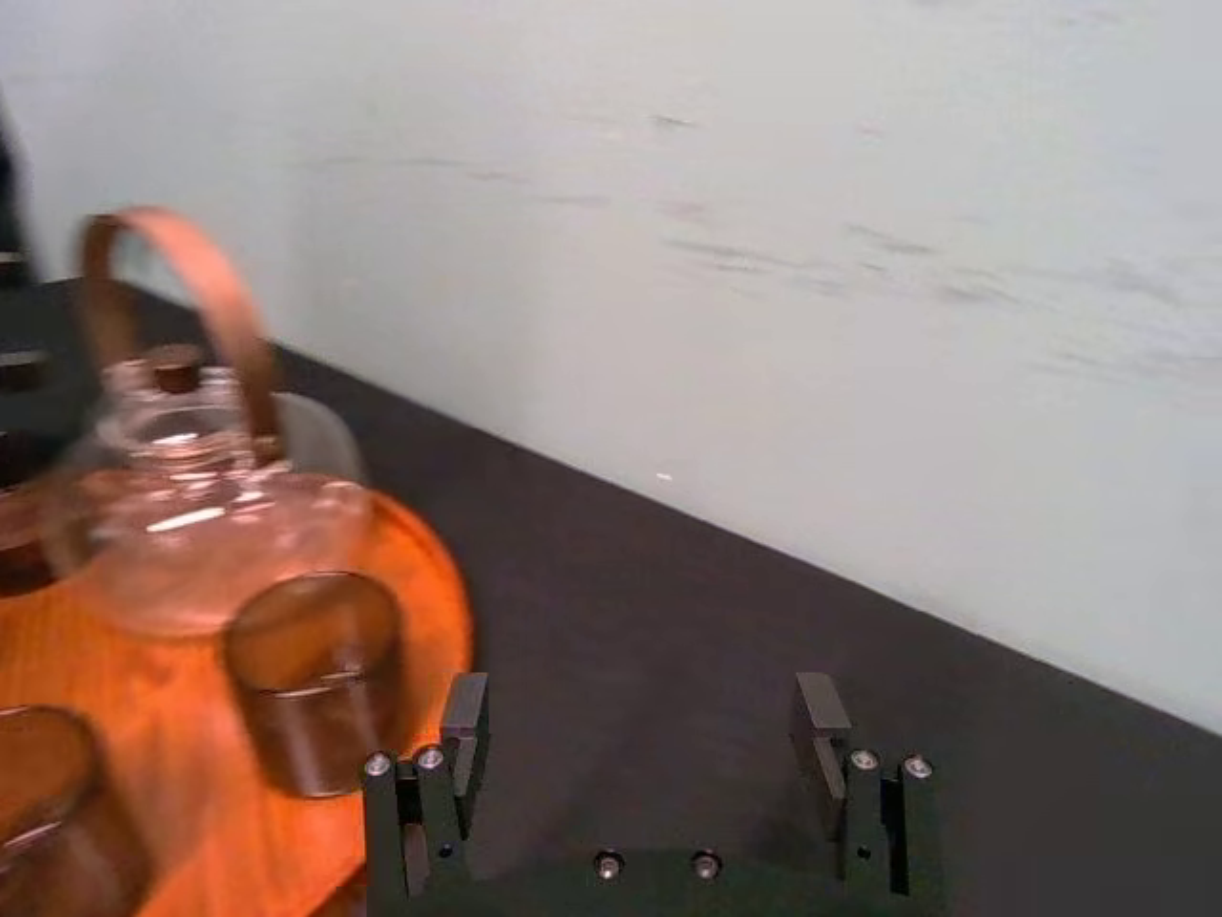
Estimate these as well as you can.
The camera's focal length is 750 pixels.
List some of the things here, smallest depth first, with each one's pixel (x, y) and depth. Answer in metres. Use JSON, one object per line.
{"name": "brown glass cup", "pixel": [69, 847], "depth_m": 0.214}
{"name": "round wooden tray", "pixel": [224, 843], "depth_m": 0.268}
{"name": "brown glass cup", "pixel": [314, 665], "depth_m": 0.316}
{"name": "glass teapot", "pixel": [193, 490], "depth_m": 0.329}

